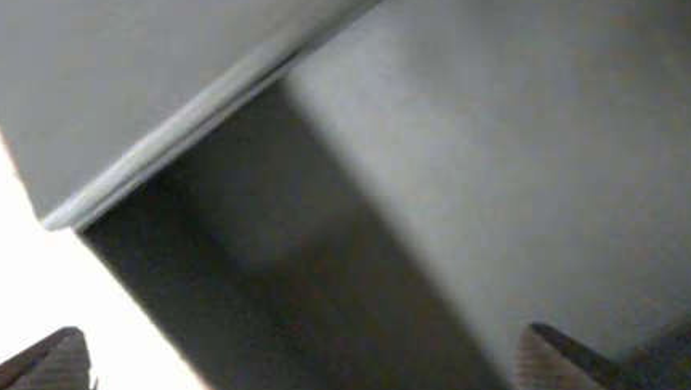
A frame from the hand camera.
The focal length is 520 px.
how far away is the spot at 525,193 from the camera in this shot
I'd say 8.3 inches.
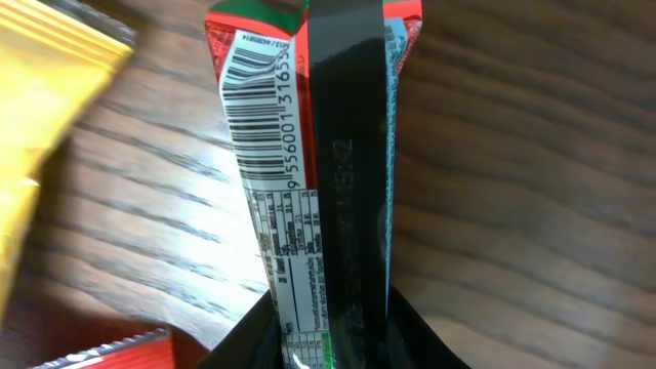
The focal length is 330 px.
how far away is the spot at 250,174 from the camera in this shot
I'd say 2.4 inches.
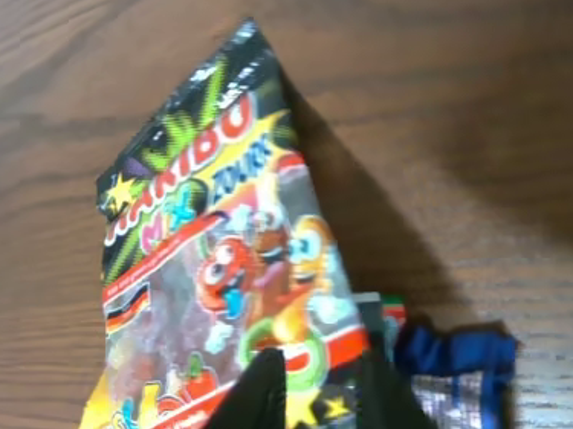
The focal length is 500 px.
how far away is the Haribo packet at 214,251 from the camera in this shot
I'd say 6.7 inches.
